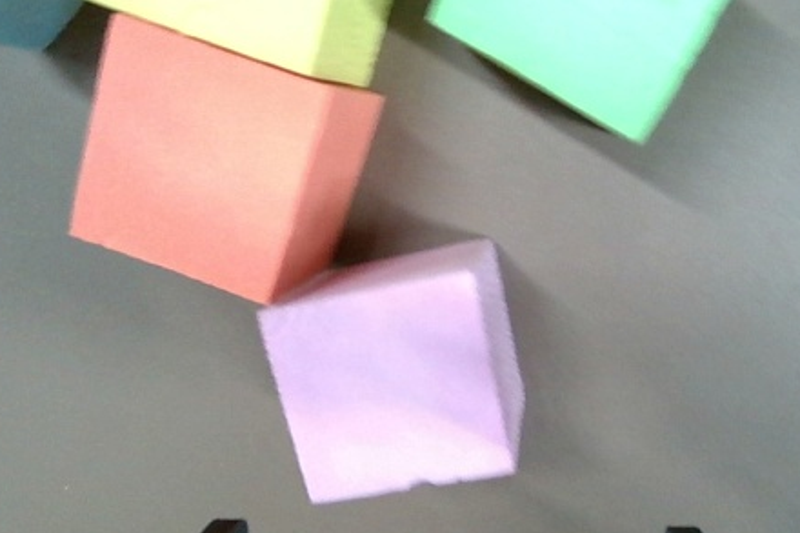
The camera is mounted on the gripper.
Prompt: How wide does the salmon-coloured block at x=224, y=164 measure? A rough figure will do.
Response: 8 centimetres

